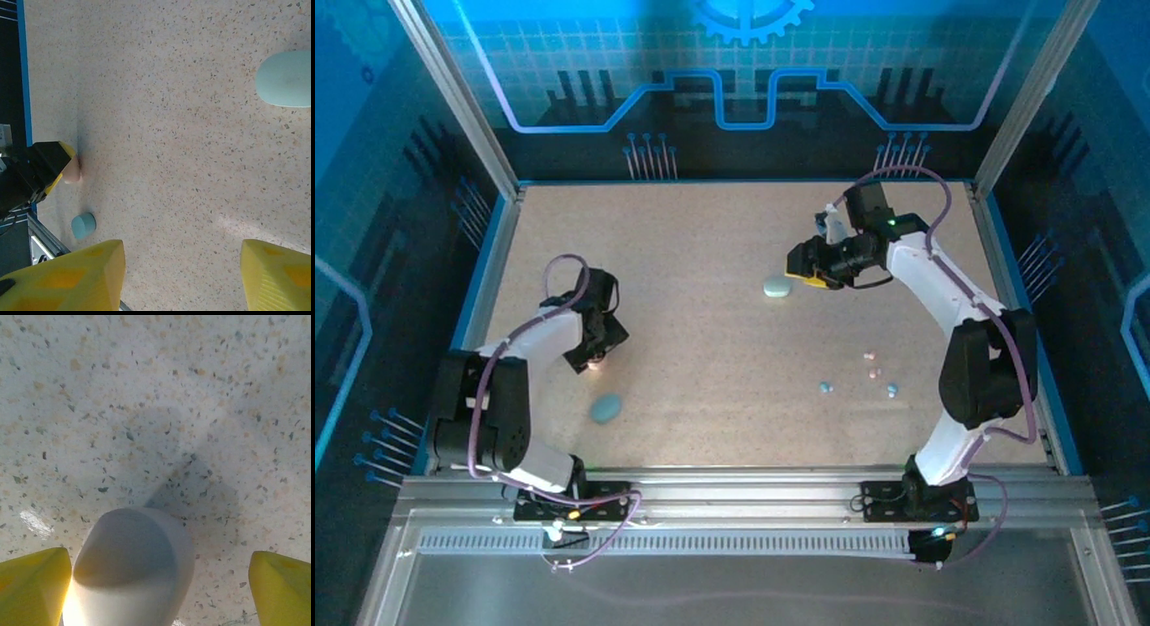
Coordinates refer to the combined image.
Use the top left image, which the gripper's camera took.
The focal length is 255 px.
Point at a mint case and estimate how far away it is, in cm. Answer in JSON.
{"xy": [295, 79], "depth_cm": 18.6}
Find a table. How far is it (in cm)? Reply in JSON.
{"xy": [164, 97], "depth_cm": 31.2}
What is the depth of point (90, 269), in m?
0.068
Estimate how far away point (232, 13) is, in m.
0.238
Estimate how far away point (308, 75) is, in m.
0.180
